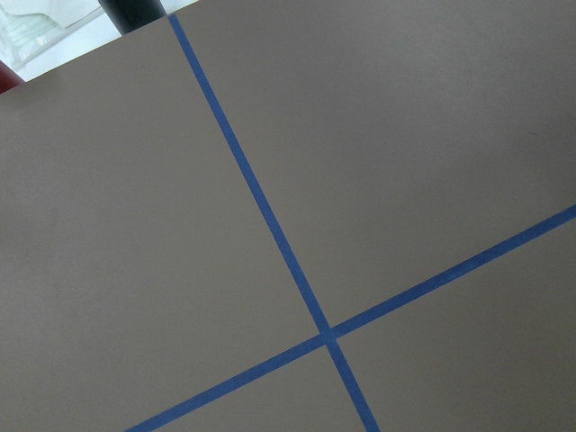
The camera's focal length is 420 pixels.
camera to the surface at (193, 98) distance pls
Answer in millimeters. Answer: Somewhere near 442 millimeters.
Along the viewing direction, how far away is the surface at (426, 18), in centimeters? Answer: About 44.2 centimeters from the camera.
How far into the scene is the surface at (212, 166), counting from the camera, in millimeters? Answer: About 416 millimeters from the camera.
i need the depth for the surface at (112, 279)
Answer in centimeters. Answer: Around 39.2 centimeters.
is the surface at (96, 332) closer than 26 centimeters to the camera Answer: no
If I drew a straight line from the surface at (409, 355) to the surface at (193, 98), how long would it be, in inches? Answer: Estimated: 12.9 inches.
